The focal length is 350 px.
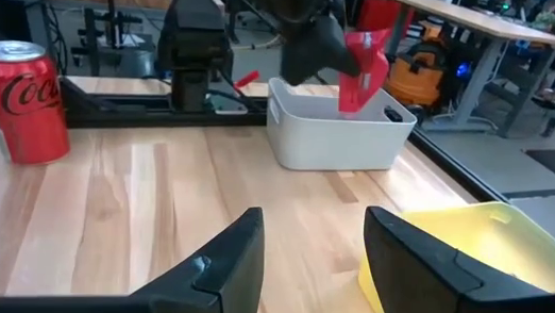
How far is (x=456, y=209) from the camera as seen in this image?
33.1 cm

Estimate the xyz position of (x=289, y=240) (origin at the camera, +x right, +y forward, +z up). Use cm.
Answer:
(1.3, 35.6, -8.6)

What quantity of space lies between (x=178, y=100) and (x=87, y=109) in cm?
11.7

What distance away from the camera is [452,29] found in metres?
3.582

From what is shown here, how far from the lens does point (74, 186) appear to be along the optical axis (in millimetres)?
377

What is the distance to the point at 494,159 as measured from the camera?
2482 millimetres

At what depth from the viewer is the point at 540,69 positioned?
8.699ft

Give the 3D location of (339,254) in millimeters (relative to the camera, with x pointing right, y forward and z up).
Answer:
(64, 349, -100)

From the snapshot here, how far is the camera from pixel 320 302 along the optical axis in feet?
0.974

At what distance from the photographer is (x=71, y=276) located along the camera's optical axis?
285 millimetres

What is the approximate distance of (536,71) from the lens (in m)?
2.697

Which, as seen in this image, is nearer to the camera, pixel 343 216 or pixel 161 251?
pixel 161 251

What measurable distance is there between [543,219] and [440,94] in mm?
1356

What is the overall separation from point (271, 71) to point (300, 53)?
9.764 ft

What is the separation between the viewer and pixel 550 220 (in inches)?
75.75

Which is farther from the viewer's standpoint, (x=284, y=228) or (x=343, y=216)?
(x=343, y=216)

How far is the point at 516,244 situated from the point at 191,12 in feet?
1.510

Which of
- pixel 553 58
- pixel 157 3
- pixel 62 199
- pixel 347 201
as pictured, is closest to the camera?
pixel 62 199

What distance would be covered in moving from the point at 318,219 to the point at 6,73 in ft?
1.117

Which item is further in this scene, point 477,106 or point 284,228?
point 477,106

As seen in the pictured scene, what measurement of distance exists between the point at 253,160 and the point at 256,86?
0.254m

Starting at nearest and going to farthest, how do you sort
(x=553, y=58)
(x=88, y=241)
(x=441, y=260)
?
1. (x=441, y=260)
2. (x=88, y=241)
3. (x=553, y=58)

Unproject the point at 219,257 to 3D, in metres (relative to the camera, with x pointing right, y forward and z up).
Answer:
(-0.012, 0.072, -0.021)
